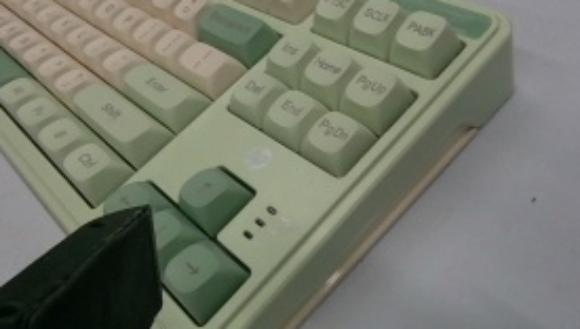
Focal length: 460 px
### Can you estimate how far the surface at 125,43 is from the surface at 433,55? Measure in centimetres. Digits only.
14.1

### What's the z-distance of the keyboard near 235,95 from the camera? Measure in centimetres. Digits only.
16.6

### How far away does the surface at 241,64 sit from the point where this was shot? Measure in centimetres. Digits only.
18.0

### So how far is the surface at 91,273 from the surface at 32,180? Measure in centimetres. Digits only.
12.3

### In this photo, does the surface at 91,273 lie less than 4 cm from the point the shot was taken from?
no

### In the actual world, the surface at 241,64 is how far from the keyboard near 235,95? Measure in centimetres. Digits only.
2.0

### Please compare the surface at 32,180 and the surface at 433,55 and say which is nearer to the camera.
surface at 433,55

